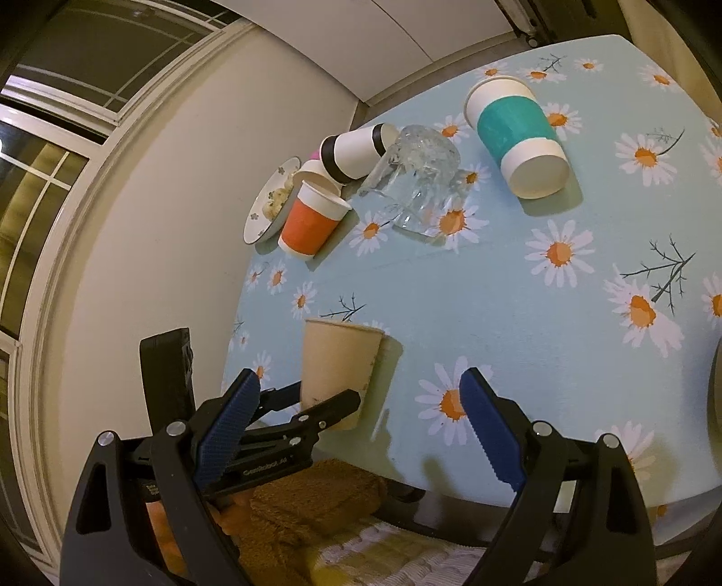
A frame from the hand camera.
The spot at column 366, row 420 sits 232 mm from the camera.
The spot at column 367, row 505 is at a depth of 427 mm.
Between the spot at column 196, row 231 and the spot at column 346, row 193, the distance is 584 mm.
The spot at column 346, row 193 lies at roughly 380 mm from the camera.
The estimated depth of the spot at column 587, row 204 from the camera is 145 mm.
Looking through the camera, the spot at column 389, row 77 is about 1164 mm away.
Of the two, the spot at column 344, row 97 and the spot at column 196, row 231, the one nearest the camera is the spot at column 196, row 231.
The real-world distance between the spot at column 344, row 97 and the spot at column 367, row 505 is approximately 1799 mm.
